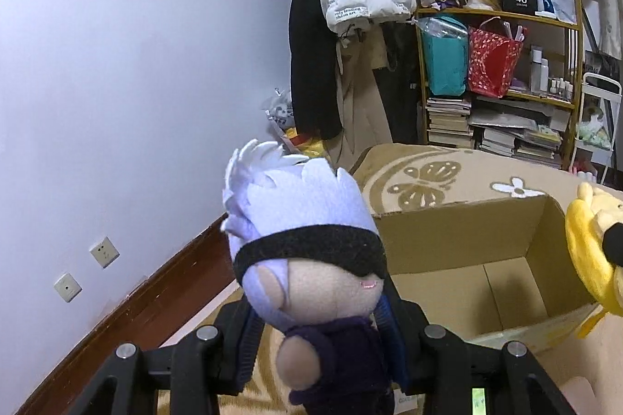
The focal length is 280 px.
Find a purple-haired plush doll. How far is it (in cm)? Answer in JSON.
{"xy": [307, 253], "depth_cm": 7.3}
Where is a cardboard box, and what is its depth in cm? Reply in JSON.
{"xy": [488, 269], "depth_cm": 31.3}
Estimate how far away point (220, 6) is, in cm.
85.2
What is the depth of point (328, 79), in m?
1.001
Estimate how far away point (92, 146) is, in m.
0.668
